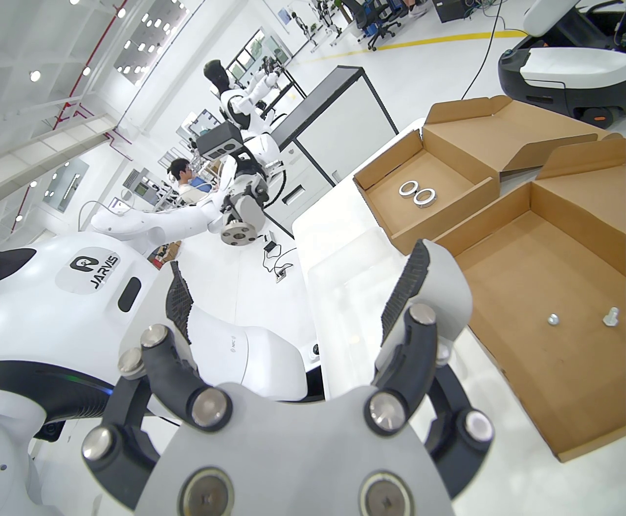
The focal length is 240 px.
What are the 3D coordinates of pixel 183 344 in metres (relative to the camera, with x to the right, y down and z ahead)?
(-0.042, 0.034, 0.083)

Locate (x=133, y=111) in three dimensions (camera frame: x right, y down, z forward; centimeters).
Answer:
(-371.3, -307.3, 504.0)

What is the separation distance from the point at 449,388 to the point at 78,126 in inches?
287.69

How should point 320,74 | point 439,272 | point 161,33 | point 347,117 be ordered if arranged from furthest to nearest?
1. point 161,33
2. point 320,74
3. point 347,117
4. point 439,272

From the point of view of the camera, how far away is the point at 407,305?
0.261 feet

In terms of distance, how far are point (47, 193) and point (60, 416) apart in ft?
23.577

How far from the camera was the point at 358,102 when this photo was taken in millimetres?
906

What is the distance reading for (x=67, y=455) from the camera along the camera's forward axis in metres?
2.739

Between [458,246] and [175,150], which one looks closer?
[458,246]

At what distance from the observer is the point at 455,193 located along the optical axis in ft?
1.689

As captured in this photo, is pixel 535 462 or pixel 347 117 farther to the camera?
pixel 347 117

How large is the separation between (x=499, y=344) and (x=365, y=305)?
0.247m

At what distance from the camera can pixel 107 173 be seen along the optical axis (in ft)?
17.621

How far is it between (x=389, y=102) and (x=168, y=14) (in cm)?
480.2

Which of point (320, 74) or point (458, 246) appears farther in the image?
point (320, 74)

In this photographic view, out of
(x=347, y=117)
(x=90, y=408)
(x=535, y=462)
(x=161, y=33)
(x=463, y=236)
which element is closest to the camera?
(x=535, y=462)

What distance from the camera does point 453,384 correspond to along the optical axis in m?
0.071

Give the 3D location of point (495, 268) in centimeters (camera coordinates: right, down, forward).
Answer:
(33.1, 3.1, 38.0)

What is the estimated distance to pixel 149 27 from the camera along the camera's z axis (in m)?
4.268

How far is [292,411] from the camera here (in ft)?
0.195

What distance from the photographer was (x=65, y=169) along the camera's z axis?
499.8 centimetres

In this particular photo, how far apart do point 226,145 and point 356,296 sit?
0.412 m

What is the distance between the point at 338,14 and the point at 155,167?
5074 millimetres
